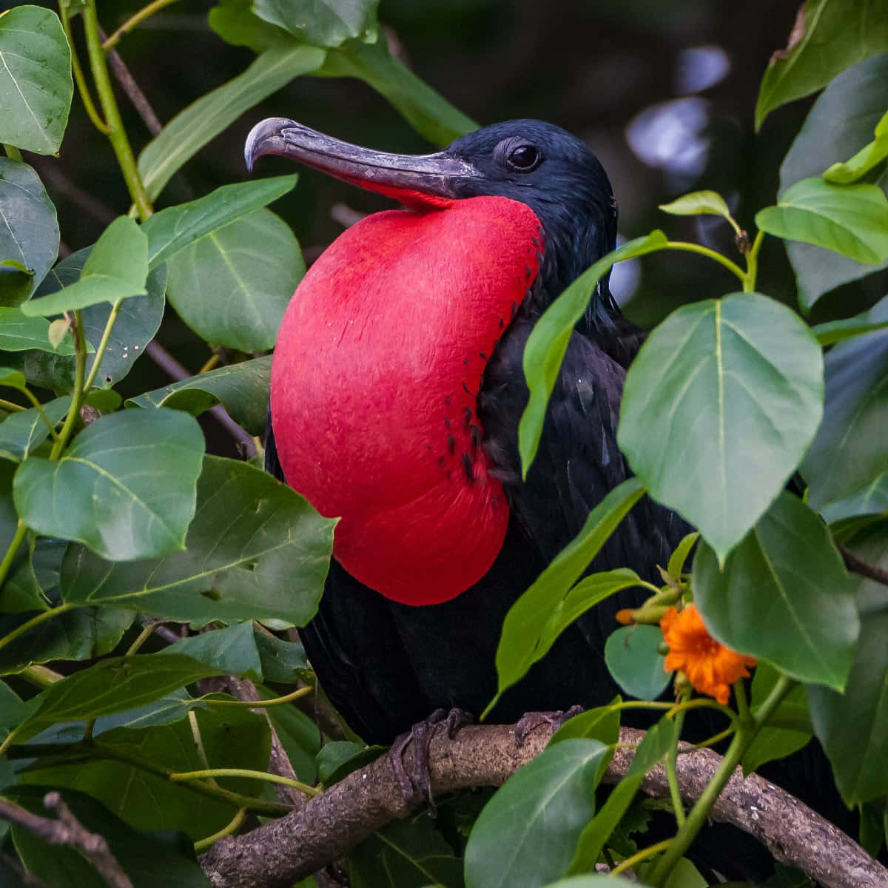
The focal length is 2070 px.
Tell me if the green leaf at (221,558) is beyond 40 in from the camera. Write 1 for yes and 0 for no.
0

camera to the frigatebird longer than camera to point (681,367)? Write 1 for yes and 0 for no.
1

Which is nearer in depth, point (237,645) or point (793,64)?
point (793,64)

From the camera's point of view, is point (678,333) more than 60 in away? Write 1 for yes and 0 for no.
0

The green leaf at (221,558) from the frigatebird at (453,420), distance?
7.0 in

